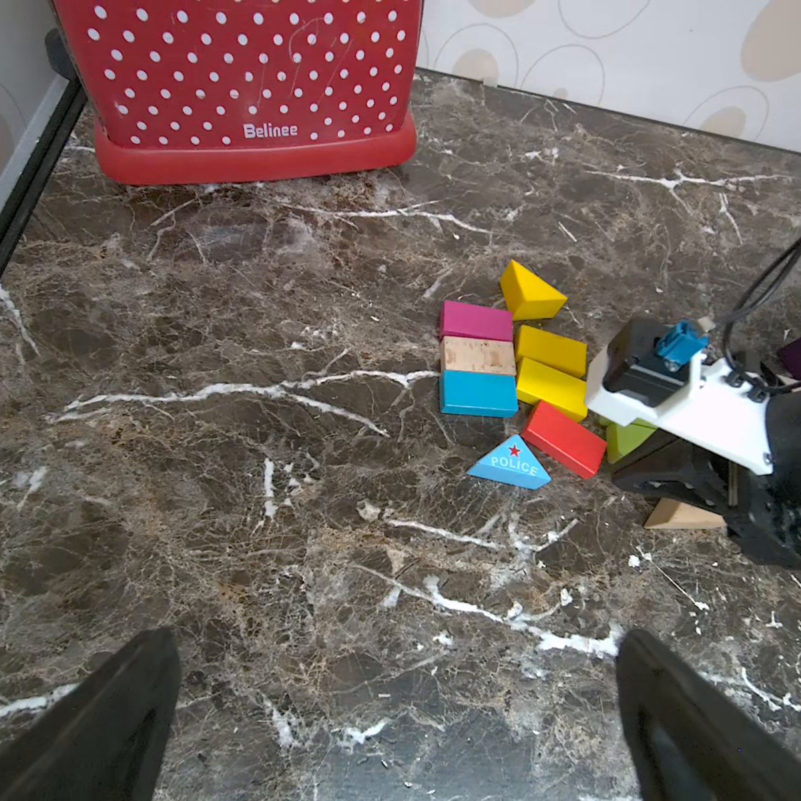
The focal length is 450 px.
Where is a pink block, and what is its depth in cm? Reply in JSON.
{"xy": [471, 321], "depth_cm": 37.5}
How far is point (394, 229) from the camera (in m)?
0.419
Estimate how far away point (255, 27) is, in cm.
30.4
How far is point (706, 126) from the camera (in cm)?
58.7
